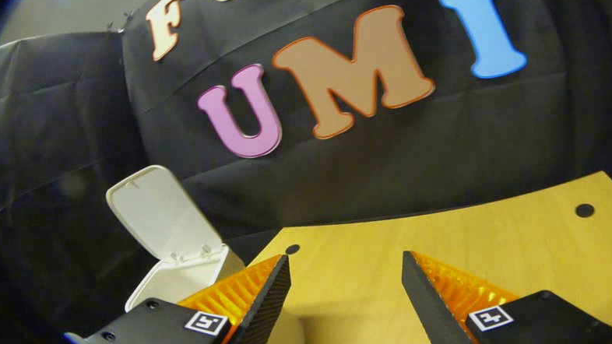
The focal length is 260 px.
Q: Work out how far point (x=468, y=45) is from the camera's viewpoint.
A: 0.467 m
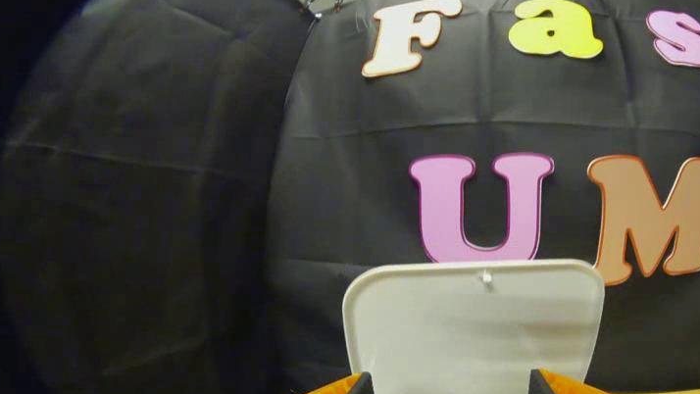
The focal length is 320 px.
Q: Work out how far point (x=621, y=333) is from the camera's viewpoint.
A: 0.395 m
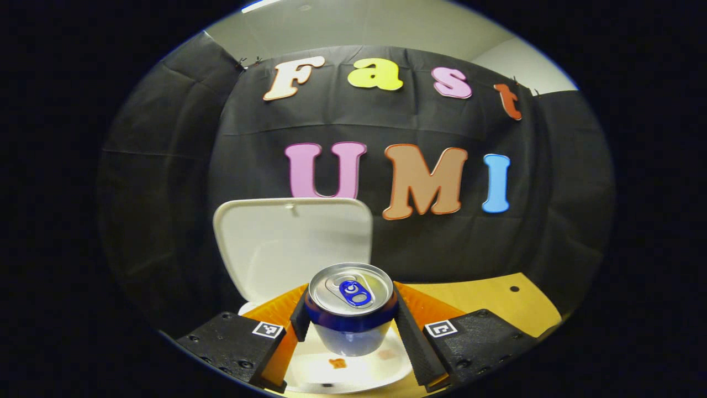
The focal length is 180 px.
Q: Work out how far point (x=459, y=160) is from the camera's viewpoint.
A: 0.543 m
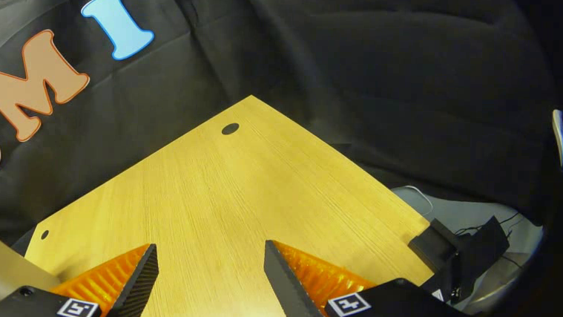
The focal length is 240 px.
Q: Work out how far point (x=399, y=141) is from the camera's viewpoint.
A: 0.820 m
